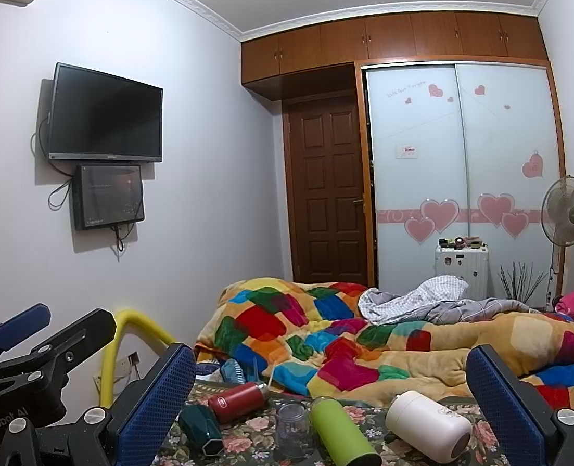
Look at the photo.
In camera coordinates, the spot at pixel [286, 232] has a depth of 11.0 ft.
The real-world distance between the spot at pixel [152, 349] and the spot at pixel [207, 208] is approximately 3.4 ft.
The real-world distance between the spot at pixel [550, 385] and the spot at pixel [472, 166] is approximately 6.1 ft.
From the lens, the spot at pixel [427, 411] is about 1.3 ft away.
